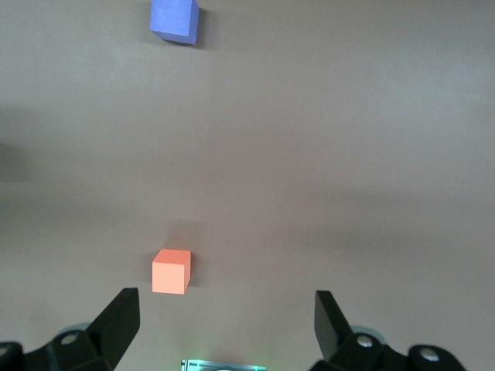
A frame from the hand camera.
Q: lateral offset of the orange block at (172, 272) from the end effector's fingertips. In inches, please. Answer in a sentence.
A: The lateral move that lines the hand up with the orange block at (172, 272) is 5.1 in to the left.
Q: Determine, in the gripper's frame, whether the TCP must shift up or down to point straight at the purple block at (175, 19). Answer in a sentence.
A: For pointing at the purple block at (175, 19), the required vertical shift in the gripper frame is up.
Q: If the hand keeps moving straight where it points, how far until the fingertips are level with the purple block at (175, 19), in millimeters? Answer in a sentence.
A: Ignoring sideways offset, the purple block at (175, 19) is ahead of the fingertips along the gripper's pointing direction by 322 mm.
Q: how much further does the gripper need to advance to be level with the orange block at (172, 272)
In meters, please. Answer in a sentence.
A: The forward offset of the orange block at (172, 272) from the gripper's fingertips along the gripper's pointing direction is 0.382 m.
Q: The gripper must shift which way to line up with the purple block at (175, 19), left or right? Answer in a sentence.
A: Relative to the gripper, the purple block at (175, 19) is on the left.
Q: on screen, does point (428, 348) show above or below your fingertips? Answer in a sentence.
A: Point (428, 348) appears below the fingertips in the image.
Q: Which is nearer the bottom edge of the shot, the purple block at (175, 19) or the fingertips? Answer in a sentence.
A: The fingertips are nearer the bottom of the shot than the purple block at (175, 19).
